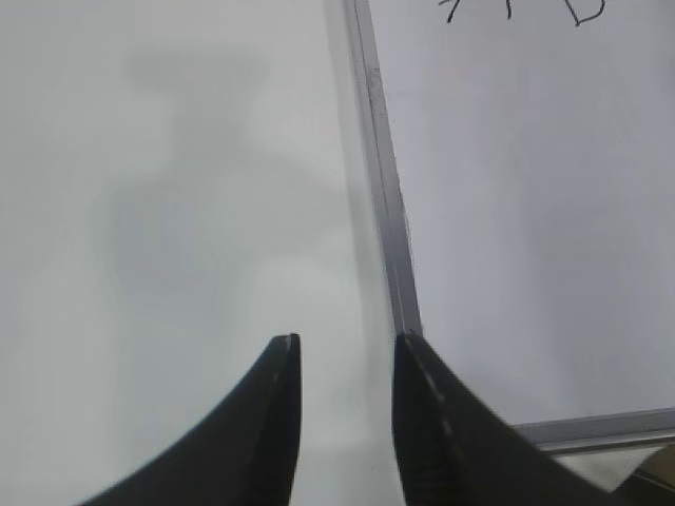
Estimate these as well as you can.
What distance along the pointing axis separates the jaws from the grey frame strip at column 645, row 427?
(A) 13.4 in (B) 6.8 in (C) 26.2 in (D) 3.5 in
B
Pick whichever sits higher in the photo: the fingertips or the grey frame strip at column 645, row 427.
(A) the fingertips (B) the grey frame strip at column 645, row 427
A
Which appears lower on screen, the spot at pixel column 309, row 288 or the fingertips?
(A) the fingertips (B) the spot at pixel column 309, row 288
A
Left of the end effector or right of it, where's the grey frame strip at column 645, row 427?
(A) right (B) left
A
